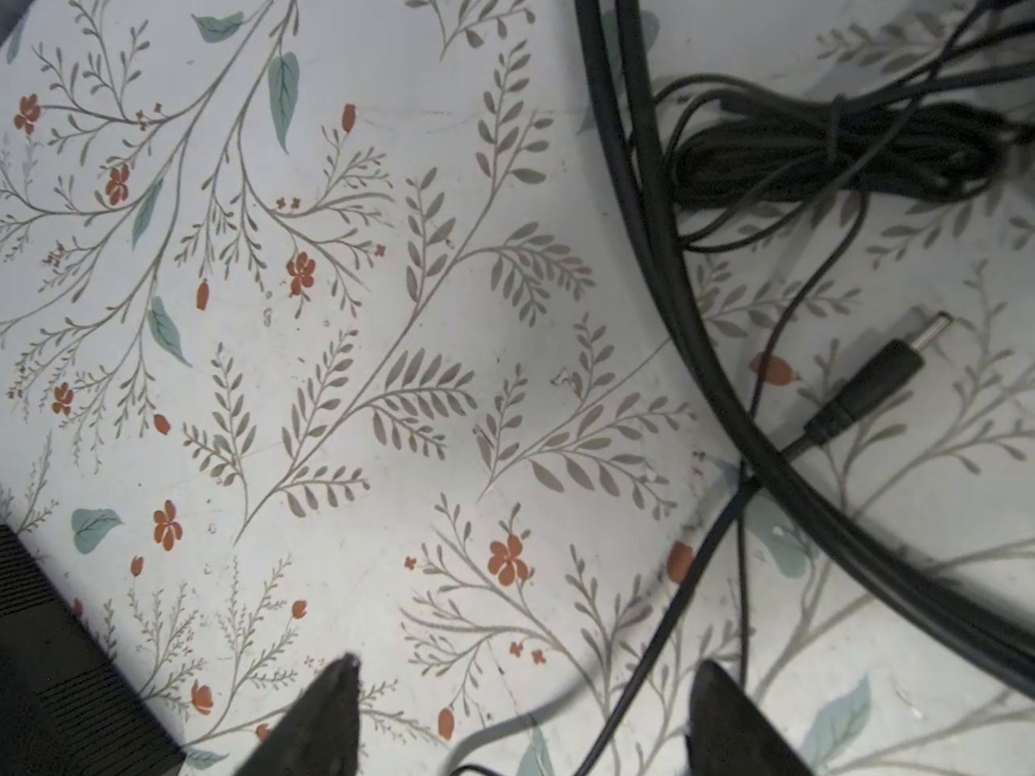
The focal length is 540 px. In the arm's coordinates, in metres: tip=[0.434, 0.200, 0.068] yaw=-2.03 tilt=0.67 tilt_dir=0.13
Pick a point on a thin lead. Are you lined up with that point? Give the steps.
Thin lead: pixel (623, 712)
Where the gripper would land if lowered straight down: (599, 599)
Error right in the picture: about 0.005 m
Error up in the picture: about -0.026 m
Picture right, in the arm's axes = (cos(yaw), sin(yaw)) = (cos(-2.03), sin(-2.03)) = (-0.443, -0.896)
Picture up, in the arm's axes = (-sin(yaw), cos(yaw)) = (0.896, -0.443)
Move = error right * picture right + error up * picture up = 0.005 * (-0.443, -0.896) + (-0.026) * (0.896, -0.443) = (-0.026, 0.007) m
Target = tip + move = (0.434, 0.200) + (-0.026, 0.007) = (0.408, 0.207) m
Distance to move = sqrt((-0.026)^2 + 0.007^2) = 0.027 m
Lined up (within 0.02 m)? 0.027 >= 0.02, so no
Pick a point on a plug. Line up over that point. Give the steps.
Plug: pixel (881, 376)
Where the gripper would land if lowered straight down: (599, 599)
Error right in the picture: about 0.065 m
Error up in the picture: about 0.053 m
Picture right, in the arm's axes = (cos(yaw), sin(yaw)) = (cos(-2.03), sin(-2.03)) = (-0.443, -0.896)
Picture up, in the arm's axes = (-sin(yaw), cos(yaw)) = (0.896, -0.443)
Move = error right * picture right + error up * picture up = 0.065 * (-0.443, -0.896) + 0.053 * (0.896, -0.443) = (0.019, -0.082) m
Target = tip + move = (0.434, 0.200) + (0.019, -0.082) = (0.453, 0.118) m
Distance to move = sqrt(0.019^2 + (-0.082)^2) = 0.084 m
Lined up before the move (within 0.02 m)? 0.084 >= 0.02, so no
